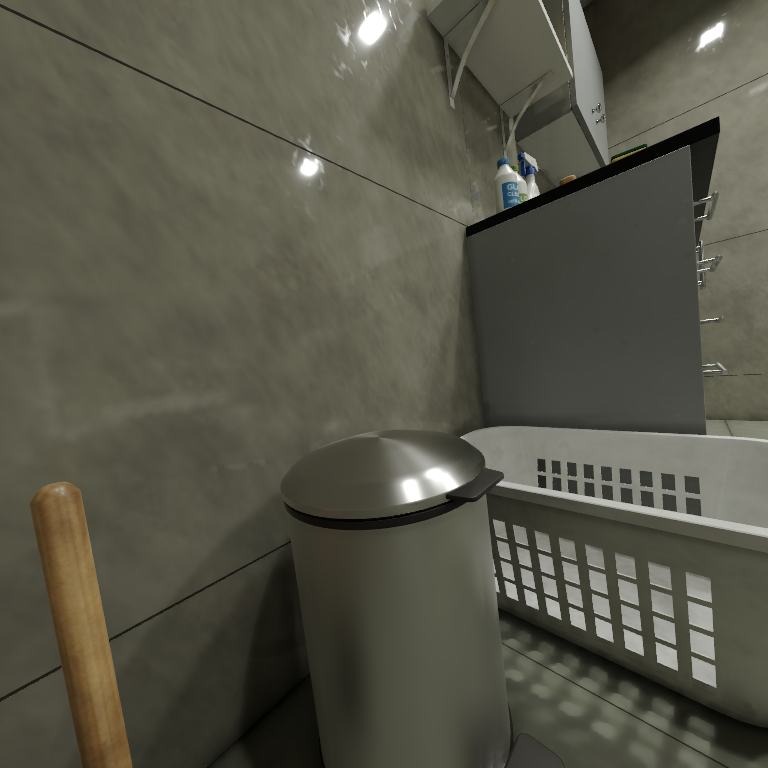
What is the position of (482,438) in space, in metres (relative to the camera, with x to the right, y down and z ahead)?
(0.267, 0.148, 0.837)

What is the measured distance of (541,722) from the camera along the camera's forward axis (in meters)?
0.397

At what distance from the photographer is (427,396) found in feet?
2.495

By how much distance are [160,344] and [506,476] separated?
811 millimetres

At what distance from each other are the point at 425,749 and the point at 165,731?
31.3cm

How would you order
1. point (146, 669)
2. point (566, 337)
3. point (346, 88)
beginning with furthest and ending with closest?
point (566, 337) → point (346, 88) → point (146, 669)

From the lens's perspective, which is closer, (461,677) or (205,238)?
(461,677)

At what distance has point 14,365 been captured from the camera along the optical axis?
29.4cm

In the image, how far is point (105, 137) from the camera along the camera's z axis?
34.9 cm

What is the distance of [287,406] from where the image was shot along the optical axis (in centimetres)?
49.3

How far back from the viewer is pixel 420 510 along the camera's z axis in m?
0.275

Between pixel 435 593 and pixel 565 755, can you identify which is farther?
pixel 565 755

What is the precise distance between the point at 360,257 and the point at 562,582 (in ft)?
2.176

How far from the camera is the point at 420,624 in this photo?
0.922 feet

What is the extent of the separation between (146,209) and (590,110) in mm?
1741

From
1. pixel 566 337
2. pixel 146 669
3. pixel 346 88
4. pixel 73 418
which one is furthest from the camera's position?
pixel 566 337

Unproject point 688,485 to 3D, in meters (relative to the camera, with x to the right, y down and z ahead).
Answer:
(0.651, 0.217, 0.661)

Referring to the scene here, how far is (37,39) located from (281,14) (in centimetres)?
38.1

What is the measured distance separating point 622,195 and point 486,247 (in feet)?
1.029

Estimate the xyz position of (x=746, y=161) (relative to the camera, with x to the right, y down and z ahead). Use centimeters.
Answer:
(163.3, -100.2, 139.1)

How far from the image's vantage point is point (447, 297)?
2.775 ft

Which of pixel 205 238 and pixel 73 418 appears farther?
pixel 205 238

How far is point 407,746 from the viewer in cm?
28.7
